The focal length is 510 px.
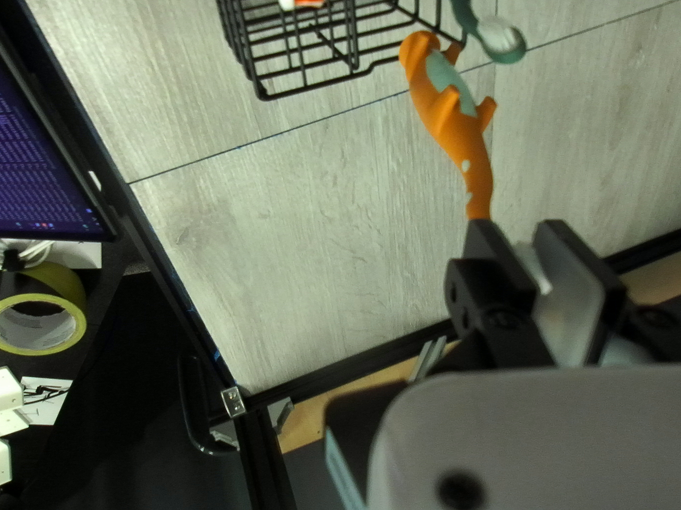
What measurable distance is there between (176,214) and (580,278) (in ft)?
1.103

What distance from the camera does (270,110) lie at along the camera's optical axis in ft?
1.240

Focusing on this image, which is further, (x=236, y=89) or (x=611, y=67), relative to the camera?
(x=611, y=67)

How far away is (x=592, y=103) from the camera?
0.485 m

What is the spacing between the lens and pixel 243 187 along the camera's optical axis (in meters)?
0.411

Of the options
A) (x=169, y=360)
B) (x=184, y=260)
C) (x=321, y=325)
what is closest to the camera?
(x=184, y=260)

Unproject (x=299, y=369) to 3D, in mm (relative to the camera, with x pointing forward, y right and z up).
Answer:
(585, -48, -131)

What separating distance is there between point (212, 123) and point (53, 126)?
0.340 ft

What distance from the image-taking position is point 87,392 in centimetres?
111.7

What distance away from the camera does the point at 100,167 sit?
1.191 feet

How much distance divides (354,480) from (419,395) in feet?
0.074

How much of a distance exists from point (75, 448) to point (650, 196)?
1.090 m

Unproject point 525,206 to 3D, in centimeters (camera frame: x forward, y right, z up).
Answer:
(54.3, 19.2, 5.1)

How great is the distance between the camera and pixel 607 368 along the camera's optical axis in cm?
8.7

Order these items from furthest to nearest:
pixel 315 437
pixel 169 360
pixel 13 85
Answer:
pixel 169 360 > pixel 315 437 > pixel 13 85

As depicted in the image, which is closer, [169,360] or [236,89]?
[236,89]

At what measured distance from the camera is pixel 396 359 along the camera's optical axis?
60.6cm

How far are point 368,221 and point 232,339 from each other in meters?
0.183

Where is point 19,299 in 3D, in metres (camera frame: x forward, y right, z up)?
(0.505, -0.325, -0.045)

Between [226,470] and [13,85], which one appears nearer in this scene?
[13,85]

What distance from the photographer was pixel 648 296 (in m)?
0.753

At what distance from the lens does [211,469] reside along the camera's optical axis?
1.000 meters

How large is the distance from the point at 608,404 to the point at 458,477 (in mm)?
27
